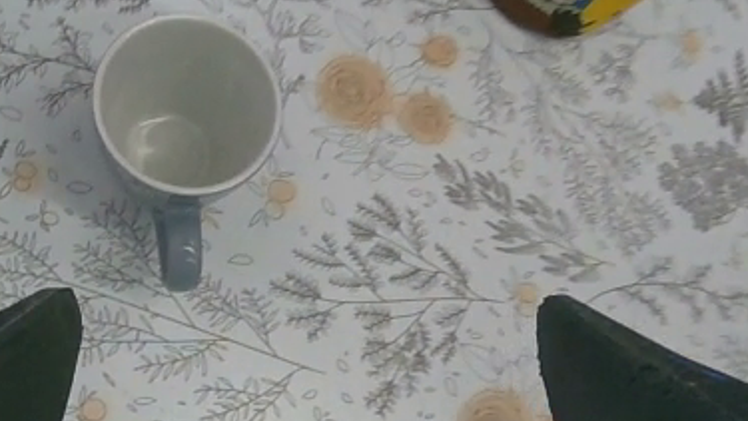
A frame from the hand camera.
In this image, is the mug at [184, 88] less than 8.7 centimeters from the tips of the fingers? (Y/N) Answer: N
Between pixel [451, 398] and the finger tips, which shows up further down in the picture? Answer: pixel [451, 398]
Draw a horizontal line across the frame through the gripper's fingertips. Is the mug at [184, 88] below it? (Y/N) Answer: N
